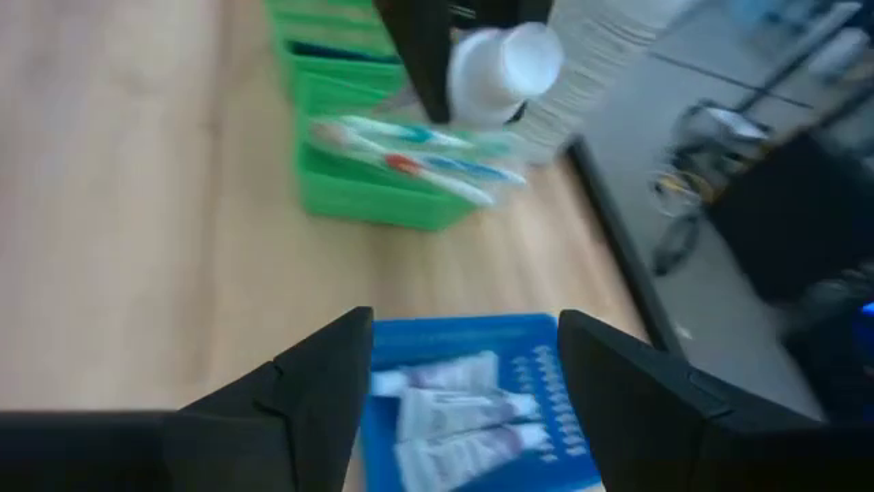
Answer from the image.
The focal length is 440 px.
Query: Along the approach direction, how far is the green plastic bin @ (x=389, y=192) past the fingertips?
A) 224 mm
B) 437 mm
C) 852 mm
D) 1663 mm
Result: A)
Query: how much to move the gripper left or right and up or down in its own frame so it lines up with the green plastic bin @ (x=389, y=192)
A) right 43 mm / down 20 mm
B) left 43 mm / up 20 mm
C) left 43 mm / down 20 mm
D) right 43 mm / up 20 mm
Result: C)
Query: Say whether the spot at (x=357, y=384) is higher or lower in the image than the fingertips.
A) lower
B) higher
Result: A)
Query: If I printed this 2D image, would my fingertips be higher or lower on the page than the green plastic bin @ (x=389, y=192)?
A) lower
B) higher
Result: A)
